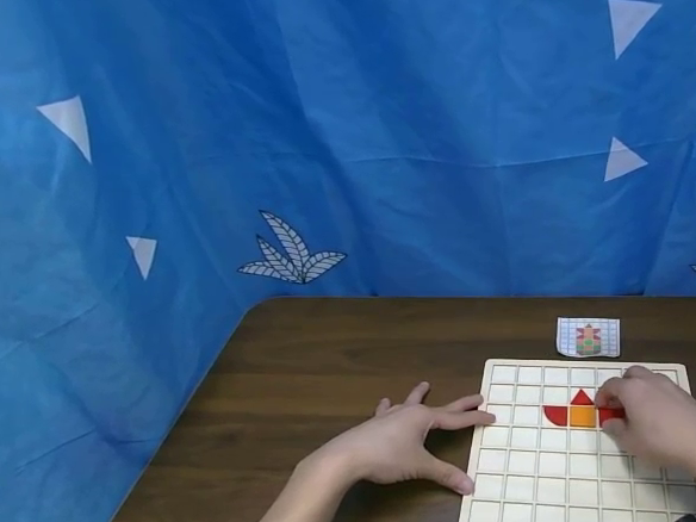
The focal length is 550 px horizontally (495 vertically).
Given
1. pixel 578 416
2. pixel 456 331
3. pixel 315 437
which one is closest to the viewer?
pixel 578 416

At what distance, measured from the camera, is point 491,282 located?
69.0cm

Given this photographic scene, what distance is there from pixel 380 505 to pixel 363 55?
1.504 feet

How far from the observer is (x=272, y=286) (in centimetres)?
81.3

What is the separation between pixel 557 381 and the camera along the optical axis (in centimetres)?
55.9

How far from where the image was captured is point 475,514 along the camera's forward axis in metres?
0.462

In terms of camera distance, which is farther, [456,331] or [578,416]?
[456,331]

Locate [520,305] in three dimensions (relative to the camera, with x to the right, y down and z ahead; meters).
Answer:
(0.218, 0.062, 0.680)

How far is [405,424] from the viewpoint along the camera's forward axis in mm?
489

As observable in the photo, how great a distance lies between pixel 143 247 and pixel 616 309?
524mm

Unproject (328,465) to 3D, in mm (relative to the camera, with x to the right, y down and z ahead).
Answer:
(-16, 183, 448)

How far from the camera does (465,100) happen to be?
52.6 cm

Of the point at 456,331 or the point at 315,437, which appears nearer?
the point at 315,437

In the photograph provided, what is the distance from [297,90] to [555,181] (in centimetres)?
27.8

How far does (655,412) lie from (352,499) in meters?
0.291

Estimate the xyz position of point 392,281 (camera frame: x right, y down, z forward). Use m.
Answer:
(0.058, 0.029, 0.742)

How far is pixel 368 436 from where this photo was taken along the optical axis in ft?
1.540

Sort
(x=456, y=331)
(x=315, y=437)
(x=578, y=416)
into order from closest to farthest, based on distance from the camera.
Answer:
(x=578, y=416), (x=315, y=437), (x=456, y=331)

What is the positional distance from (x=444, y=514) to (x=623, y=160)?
433 millimetres

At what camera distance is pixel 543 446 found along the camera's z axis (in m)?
0.500

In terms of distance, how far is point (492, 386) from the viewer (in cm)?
57.6

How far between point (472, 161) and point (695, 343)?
344 mm
